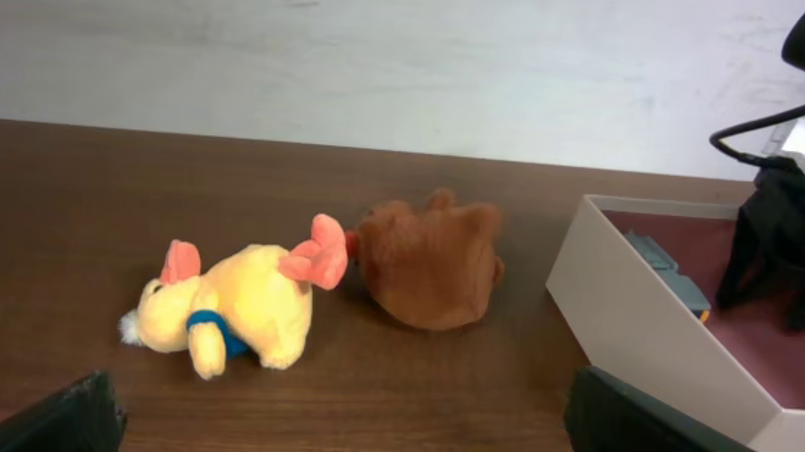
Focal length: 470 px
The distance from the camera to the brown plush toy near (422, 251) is 33 cm.
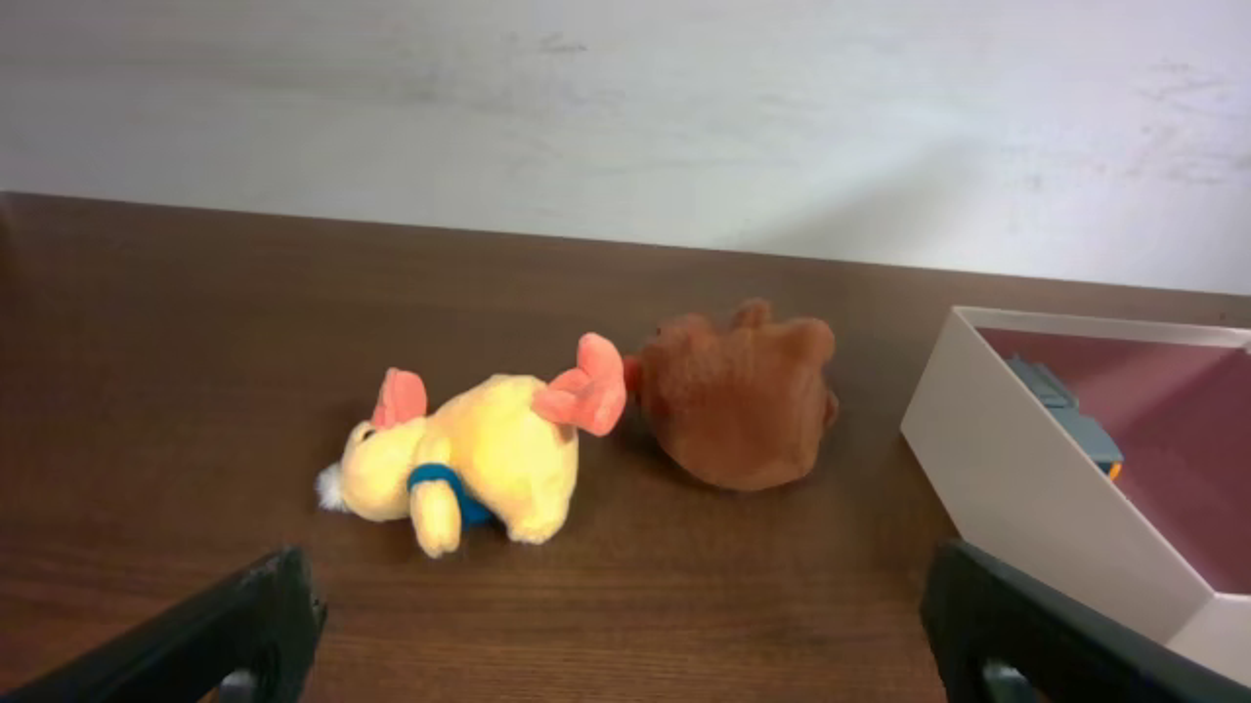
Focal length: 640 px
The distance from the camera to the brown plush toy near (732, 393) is 33 cm.
